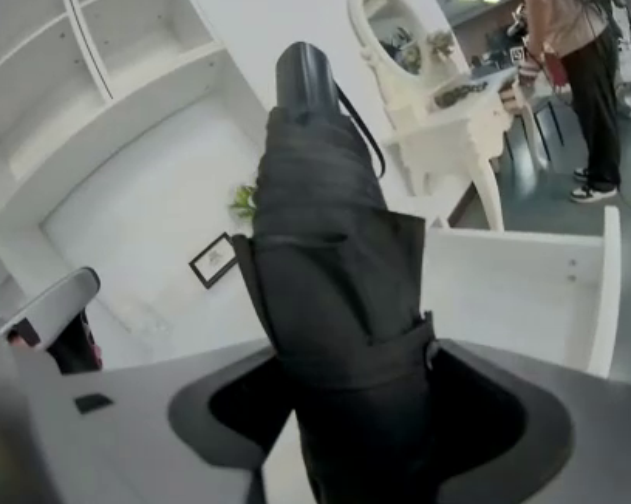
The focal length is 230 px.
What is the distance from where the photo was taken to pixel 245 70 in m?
0.478

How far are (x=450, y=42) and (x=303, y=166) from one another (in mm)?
1653

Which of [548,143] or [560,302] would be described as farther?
[548,143]

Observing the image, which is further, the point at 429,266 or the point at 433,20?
the point at 433,20

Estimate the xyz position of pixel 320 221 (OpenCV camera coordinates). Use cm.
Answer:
(0.2, -1.1, 8.3)

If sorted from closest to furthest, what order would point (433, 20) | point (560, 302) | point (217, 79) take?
point (560, 302)
point (217, 79)
point (433, 20)

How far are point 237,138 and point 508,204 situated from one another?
1.634 metres

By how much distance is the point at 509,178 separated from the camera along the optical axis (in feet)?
4.394

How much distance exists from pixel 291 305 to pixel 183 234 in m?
0.737

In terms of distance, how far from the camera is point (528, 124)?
38.75 inches

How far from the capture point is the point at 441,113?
80.9cm

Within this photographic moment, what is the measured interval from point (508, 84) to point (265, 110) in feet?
3.836

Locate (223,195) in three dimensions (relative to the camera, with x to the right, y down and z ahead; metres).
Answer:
(-0.300, -0.174, 0.741)

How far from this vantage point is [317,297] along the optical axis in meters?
0.082

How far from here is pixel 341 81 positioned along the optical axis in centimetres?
84.5

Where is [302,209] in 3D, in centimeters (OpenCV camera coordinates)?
(-0.5, -1.5, 8.5)

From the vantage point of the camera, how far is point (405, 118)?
3.044 ft

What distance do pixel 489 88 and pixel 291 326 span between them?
4.017 feet

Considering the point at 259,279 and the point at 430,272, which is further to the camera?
the point at 430,272

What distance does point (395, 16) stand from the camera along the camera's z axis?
931 mm

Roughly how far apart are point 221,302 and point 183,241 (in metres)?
0.254

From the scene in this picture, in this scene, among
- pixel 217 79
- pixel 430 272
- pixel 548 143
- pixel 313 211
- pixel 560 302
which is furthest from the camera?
pixel 548 143

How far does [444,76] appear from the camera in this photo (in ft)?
3.504
